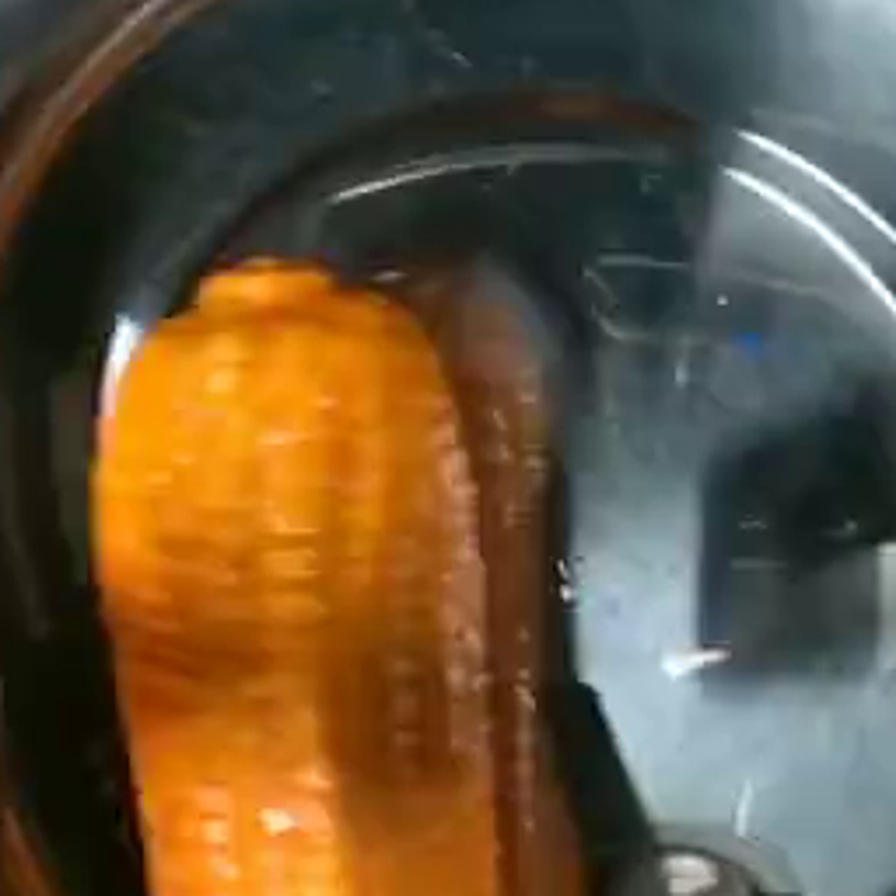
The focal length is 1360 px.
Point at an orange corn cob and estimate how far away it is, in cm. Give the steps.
Pixel: (288, 561)
Opposite edges: (121, 688), (484, 670)
Span in the image = sqrt((484 - 121)**2 + (688 - 670)**2) = 363 px
True span ~ 4.0 cm
Distance from the camera = focal length * true span / span in the image = 1360 * 4.0 / 363 = 15.0 cm
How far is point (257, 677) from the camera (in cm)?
14.1
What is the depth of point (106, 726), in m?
0.186
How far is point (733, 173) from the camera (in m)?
0.196
